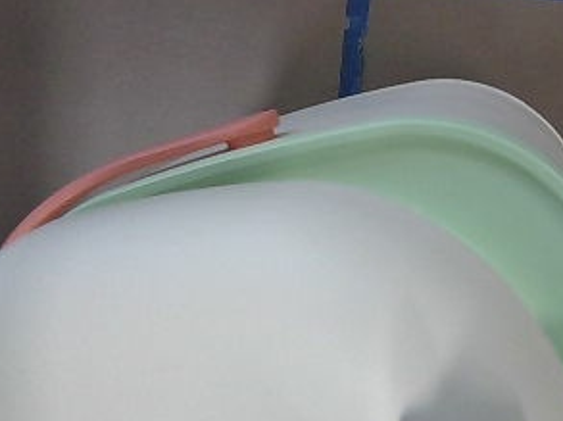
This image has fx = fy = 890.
**Question:** Need depth of the raised lid seen at (229, 360) from the camera. Answer in millimeters.
**Answer:** Estimated at 199 mm.

**Question:** Calculate the distance from point (162, 95) to the raised lid seen at (229, 360). Answer in millimeters.
**Answer:** Just about 240 mm.

**Question:** Of the two, point (162, 95) and point (379, 343), which one is farther back?
**Answer:** Point (162, 95) is deeper.

